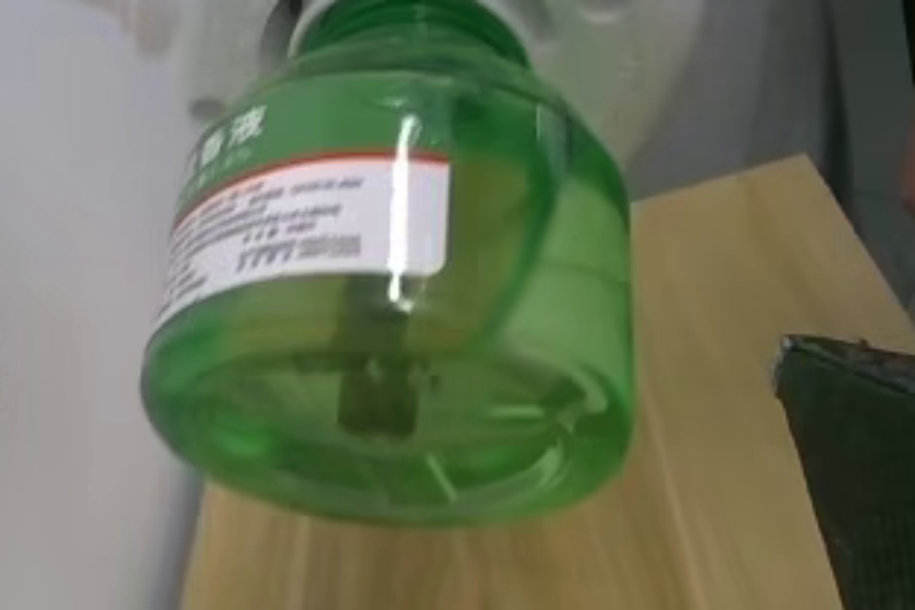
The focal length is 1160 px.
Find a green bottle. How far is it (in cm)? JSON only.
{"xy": [391, 341], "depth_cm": 9.2}
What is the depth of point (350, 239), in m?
0.092
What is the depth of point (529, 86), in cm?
10.1
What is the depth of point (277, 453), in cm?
10.8
